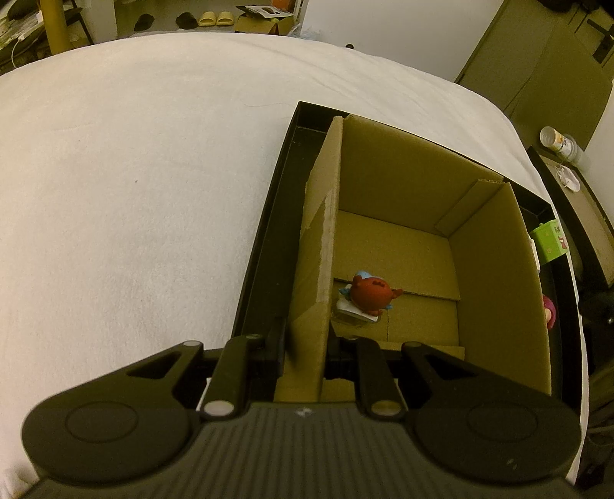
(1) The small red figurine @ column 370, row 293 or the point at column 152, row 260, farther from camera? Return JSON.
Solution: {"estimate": "point at column 152, row 260"}
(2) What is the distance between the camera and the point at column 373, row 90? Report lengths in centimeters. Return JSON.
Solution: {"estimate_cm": 38.5}
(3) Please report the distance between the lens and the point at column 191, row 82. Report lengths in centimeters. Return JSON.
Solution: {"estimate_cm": 32.3}
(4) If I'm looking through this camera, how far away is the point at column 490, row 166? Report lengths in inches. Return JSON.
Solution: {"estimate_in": 14.3}
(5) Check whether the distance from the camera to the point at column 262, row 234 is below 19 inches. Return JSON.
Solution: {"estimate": true}
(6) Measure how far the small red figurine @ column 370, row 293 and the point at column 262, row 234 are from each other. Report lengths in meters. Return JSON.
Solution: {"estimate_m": 0.103}
